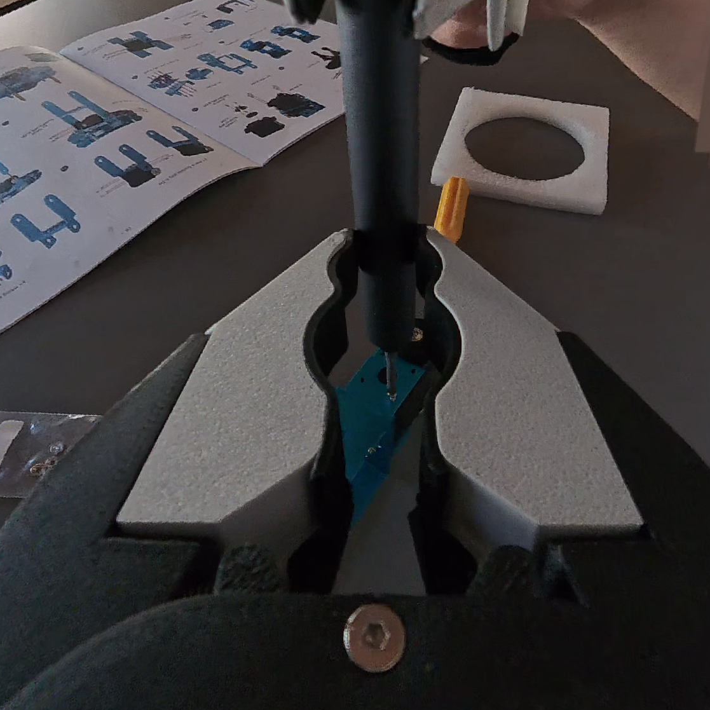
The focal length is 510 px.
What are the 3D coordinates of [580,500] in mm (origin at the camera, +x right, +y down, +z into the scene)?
(30, 18, 68)

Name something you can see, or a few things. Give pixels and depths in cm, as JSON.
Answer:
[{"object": "blue metal bracket", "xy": [372, 430], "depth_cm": 20.2}, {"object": "screwdriver", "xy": [378, 66], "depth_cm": 9.1}, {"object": "open instruction booklet", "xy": [45, 172], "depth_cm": 35.8}, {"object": "dark table", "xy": [639, 297], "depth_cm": 28.1}]

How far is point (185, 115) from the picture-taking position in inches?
15.70

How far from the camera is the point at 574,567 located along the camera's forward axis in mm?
62

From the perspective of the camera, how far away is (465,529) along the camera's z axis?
0.248 feet

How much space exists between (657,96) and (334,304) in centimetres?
44.0

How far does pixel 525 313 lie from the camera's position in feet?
0.32

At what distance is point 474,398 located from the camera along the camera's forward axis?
3.23 inches

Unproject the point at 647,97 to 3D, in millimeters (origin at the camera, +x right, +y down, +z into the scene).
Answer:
(247, -220, 386)

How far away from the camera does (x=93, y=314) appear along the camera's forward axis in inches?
11.75

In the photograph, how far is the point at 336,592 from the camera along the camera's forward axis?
0.715ft

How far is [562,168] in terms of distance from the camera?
0.34m
